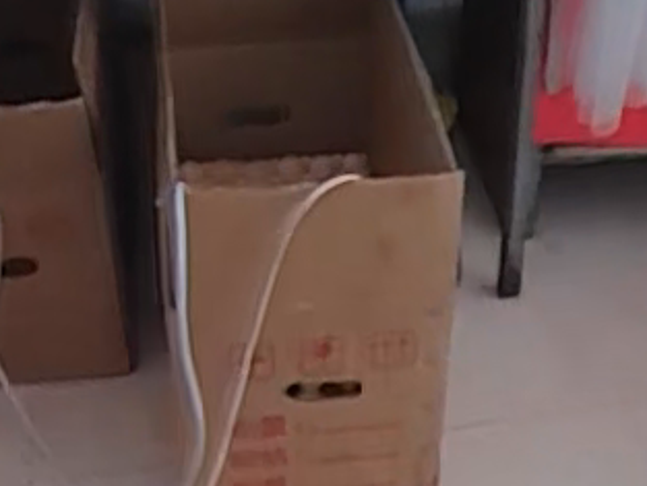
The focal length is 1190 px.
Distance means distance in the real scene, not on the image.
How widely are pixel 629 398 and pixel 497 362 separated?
191mm

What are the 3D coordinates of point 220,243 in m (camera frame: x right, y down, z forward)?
(-0.106, 0.000, 1.220)

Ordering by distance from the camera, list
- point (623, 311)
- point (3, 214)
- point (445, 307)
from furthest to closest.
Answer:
point (623, 311) → point (3, 214) → point (445, 307)

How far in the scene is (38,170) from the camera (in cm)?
151.5

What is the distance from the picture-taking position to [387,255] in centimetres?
121.4

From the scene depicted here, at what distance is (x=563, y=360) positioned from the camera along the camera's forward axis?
1.722m

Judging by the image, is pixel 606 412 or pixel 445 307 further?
pixel 606 412

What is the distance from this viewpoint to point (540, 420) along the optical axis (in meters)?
1.650

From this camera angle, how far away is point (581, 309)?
1.794 meters

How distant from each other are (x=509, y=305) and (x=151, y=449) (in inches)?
23.86

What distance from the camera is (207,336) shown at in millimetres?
1303

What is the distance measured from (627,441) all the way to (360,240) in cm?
65.9

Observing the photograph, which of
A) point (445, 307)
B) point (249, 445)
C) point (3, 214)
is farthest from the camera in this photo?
point (3, 214)

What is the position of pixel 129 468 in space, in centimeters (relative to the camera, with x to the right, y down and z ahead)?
(-24.5, 28.5, 149.5)

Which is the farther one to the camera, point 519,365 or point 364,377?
point 519,365

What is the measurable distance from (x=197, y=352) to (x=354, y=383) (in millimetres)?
179

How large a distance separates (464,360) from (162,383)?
0.436 meters

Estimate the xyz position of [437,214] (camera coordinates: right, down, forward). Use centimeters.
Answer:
(11.2, -2.8, 117.4)

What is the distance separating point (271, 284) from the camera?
1.245 m

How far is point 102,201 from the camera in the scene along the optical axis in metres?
1.530

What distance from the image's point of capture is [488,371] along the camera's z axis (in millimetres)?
1712

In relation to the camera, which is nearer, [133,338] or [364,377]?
[364,377]

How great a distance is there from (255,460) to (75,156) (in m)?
0.442
